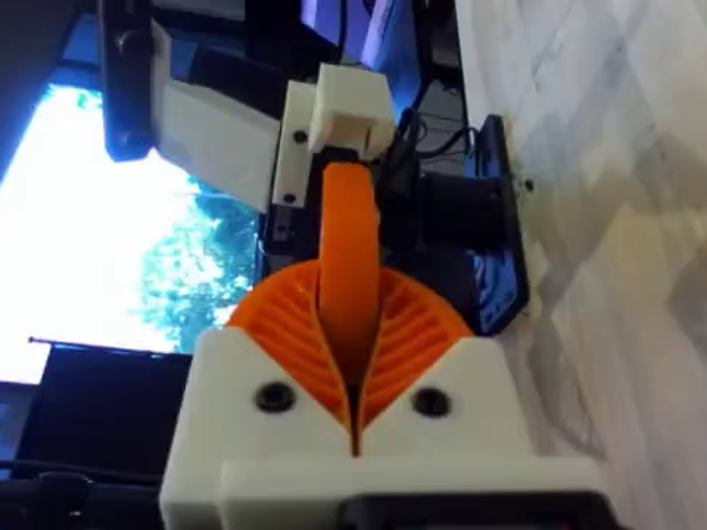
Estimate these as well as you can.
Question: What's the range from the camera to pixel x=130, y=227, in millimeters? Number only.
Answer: 2830

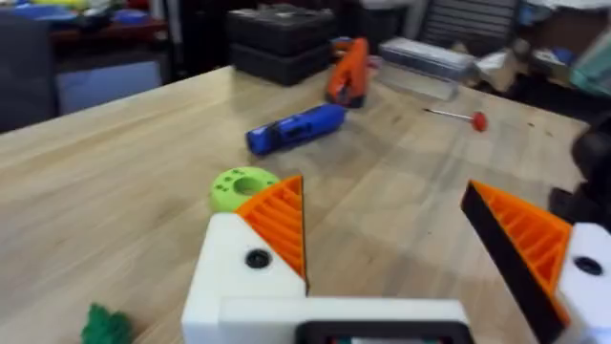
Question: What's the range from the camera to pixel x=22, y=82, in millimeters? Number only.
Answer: 1027

